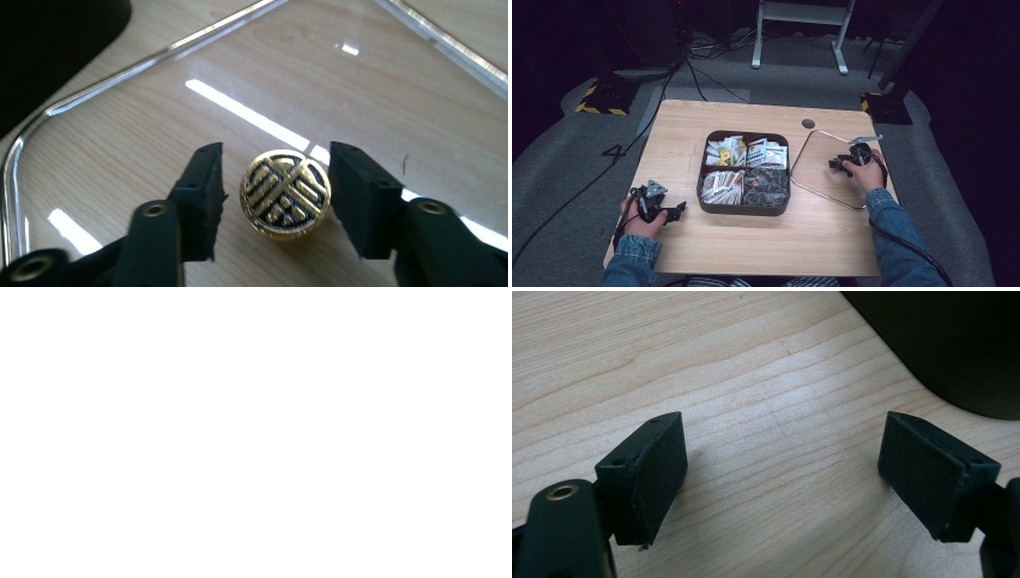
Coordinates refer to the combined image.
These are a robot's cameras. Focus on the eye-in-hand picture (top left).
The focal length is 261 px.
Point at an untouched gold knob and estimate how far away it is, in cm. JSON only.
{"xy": [285, 194], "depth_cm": 9.7}
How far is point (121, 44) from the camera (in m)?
0.182
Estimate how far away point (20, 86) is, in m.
0.153
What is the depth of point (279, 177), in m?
0.099
